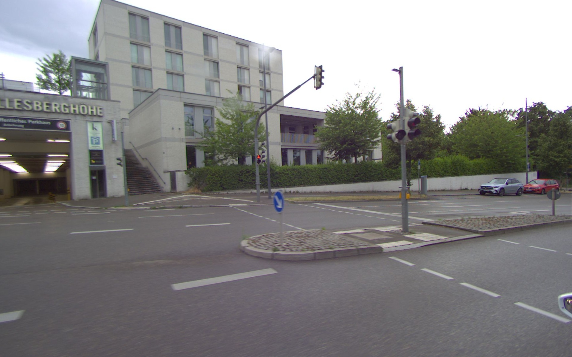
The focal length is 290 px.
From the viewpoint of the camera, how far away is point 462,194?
82.0ft

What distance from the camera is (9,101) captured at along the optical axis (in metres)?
18.8

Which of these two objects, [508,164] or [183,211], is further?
[508,164]

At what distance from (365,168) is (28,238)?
2635 cm

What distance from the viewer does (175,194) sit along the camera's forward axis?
20.0m

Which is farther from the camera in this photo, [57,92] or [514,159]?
[514,159]

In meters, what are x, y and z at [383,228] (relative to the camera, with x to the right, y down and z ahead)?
(2.51, 1.23, 7.74)

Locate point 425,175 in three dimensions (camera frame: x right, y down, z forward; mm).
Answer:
(15375, -511, 32772)

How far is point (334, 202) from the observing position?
55.2ft

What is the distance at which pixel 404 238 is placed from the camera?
665 centimetres

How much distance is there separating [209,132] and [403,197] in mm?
18989

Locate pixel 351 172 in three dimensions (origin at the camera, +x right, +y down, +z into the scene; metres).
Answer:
(6.23, -0.78, 28.72)

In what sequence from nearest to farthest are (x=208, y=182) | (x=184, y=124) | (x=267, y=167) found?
1. (x=267, y=167)
2. (x=208, y=182)
3. (x=184, y=124)

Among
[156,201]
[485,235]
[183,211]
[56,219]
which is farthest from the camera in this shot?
[156,201]

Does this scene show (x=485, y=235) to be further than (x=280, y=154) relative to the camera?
No

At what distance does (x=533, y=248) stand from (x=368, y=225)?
3.59 m

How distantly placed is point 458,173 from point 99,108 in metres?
37.2

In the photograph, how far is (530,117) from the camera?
51526 mm

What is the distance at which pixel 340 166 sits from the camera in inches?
1094

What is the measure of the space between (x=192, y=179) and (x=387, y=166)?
19.5 meters

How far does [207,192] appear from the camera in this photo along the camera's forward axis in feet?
67.6

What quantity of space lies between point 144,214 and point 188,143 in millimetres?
16354

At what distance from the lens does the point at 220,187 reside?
2286 cm
